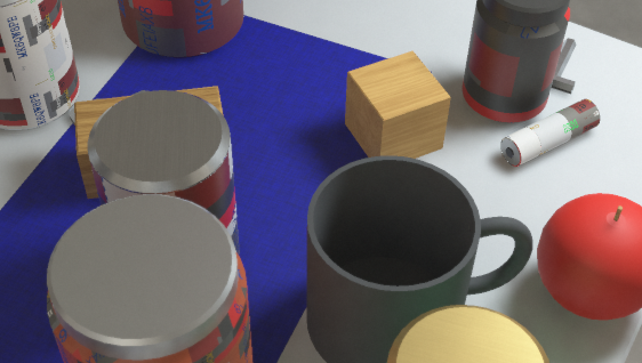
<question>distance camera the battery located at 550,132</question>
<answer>about 25.9in</answer>
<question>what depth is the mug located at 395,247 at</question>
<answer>about 23.5in</answer>
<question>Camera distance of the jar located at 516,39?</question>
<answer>about 24.7in</answer>
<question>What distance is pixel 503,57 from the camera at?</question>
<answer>about 25.3in</answer>
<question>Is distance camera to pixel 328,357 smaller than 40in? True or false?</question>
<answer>true</answer>
